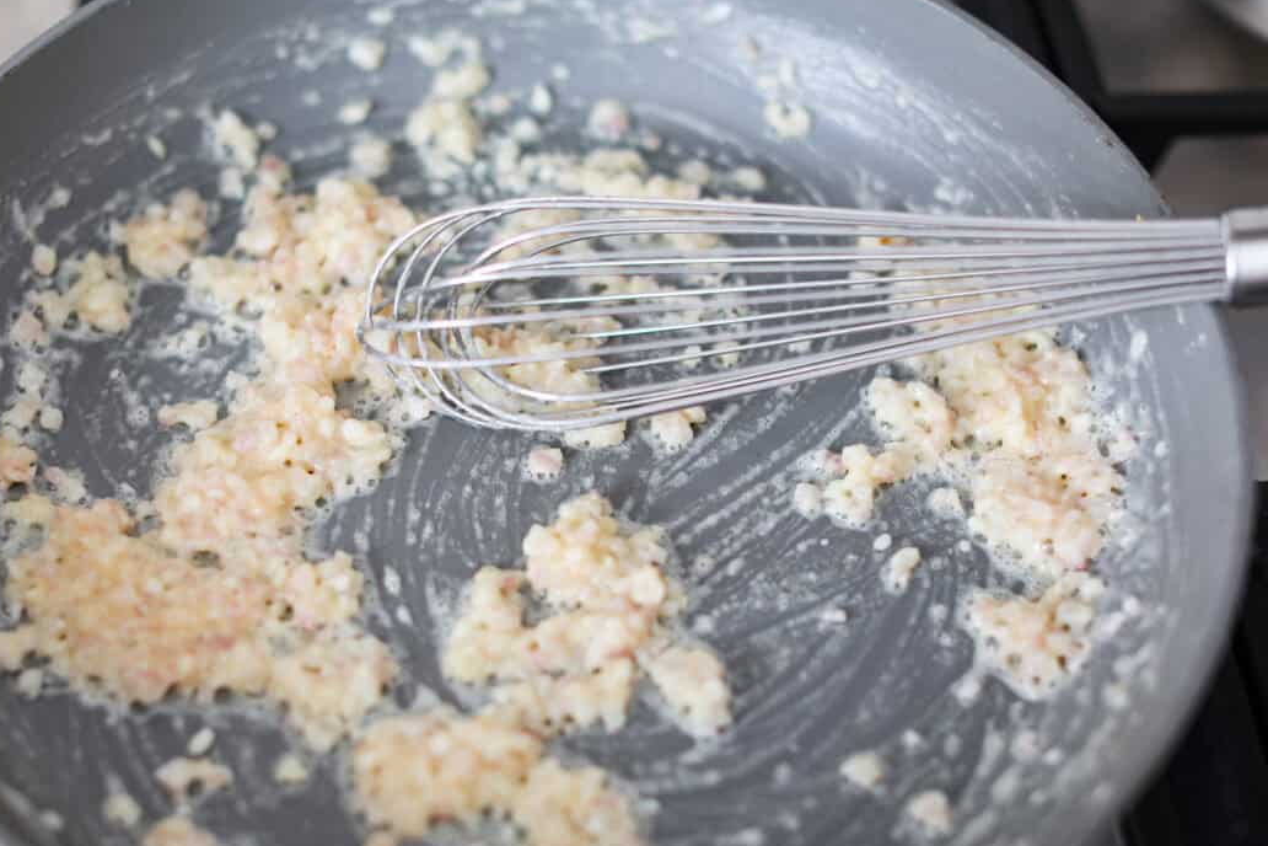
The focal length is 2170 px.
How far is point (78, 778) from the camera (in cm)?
37.5
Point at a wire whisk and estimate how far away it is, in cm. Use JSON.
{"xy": [751, 293], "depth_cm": 44.3}
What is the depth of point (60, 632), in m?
0.39
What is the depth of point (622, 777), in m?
0.38
